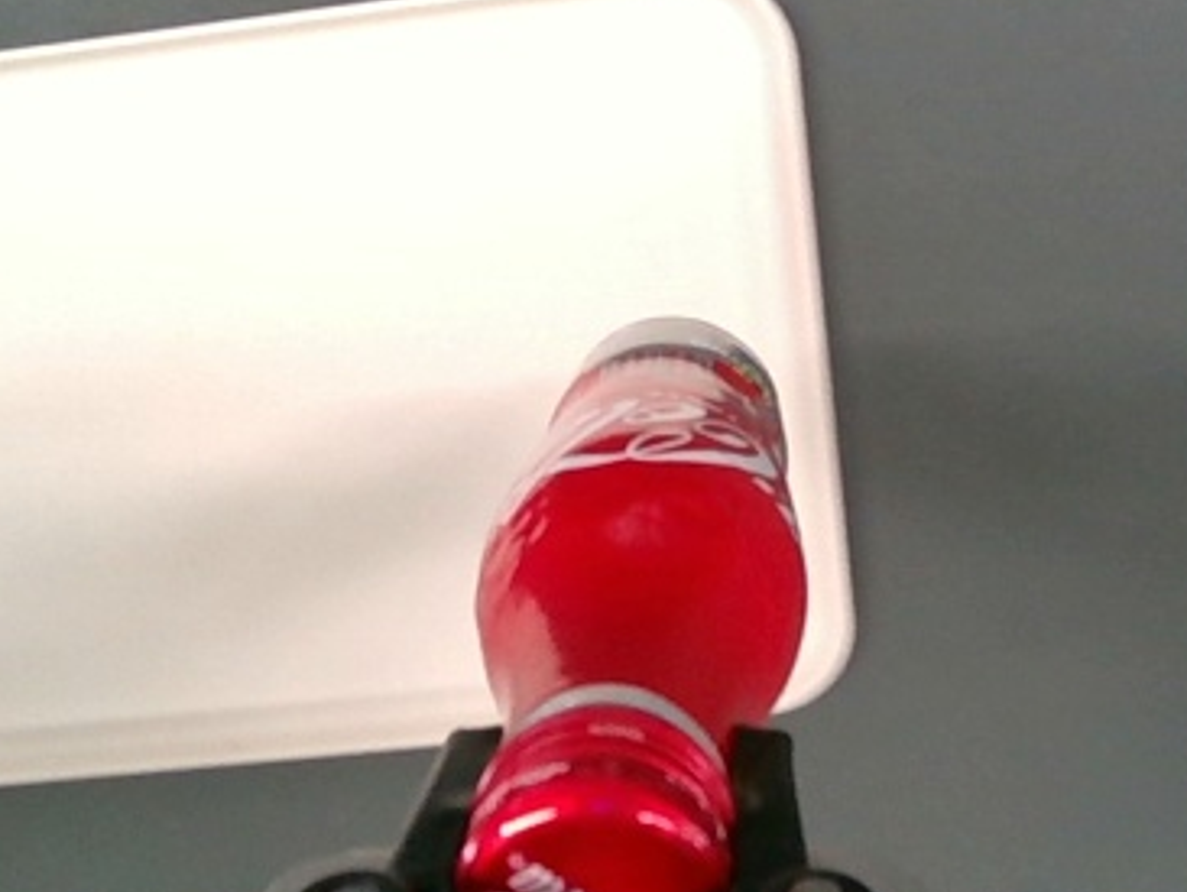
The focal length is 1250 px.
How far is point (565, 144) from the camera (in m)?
0.433
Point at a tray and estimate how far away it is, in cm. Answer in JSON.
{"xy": [115, 371], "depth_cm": 45.1}
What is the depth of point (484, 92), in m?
0.429
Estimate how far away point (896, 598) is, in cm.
46.9
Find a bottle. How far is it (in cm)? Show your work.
Location: (647, 562)
Opposite edges: (485, 665), (786, 686)
Apparent size = √((786 − 485)² + (686 − 665)²) = 302 px
Actual size ≈ 4.4 cm
Depth = focal length × actual size / apparent size = 1250 × 4.4 / 302 = 18.2 cm
